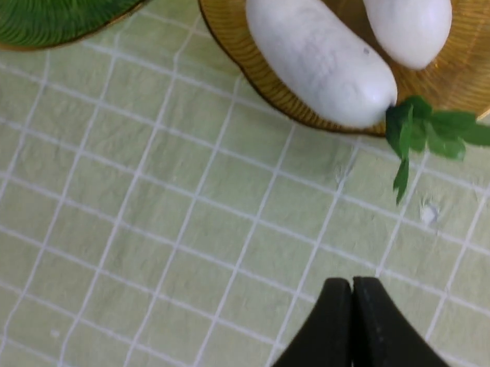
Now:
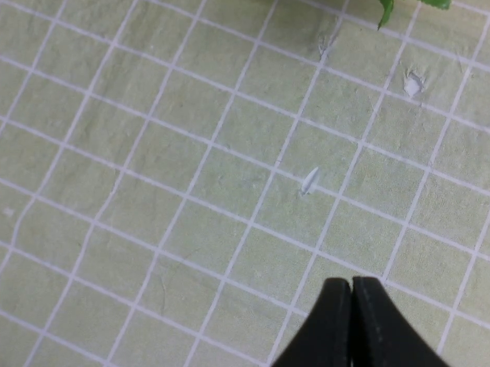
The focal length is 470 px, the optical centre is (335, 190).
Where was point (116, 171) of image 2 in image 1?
[149, 295]
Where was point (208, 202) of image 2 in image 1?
[236, 326]
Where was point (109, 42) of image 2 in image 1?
[133, 172]
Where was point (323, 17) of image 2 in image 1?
[339, 146]
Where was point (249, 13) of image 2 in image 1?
[266, 140]
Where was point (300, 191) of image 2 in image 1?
hidden
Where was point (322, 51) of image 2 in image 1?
[339, 180]
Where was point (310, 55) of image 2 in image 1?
[328, 183]
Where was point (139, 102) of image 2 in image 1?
[166, 229]
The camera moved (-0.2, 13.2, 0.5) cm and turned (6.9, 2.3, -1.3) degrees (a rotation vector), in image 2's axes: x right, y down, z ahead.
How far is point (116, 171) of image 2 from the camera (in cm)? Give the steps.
Same point in image 1: (149, 295)
Lens distortion: small
Without the rotation = (149, 295) rotated by (-6.9, -2.3, 1.3) degrees = (117, 354)
Shift in y = 354 - 171 = 183 px
Pixels from centre = 354 - 190 = 164 px
Depth = (focal length × move down - pixels from centre × move ahead) / shift = (470 × 13.2 - 164 × 0.5) / 183 = (6204 - 82) / 183 = 6122 / 183 = 33.5 cm
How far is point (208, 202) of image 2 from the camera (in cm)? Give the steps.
Same point in image 1: (236, 326)
Lens distortion: small
Without the rotation = (236, 326) rotated by (-6.9, -2.3, 1.3) degrees = (207, 389)
Shift in y = 389 - 202 = 187 px
Pixels from centre = 389 - 190 = 199 px
Depth = (focal length × move down - pixels from centre × move ahead) / shift = (470 × 13.2 - 199 × 0.5) / 187 = (6204 - 99.5) / 187 = 6104.5 / 187 = 32.6 cm
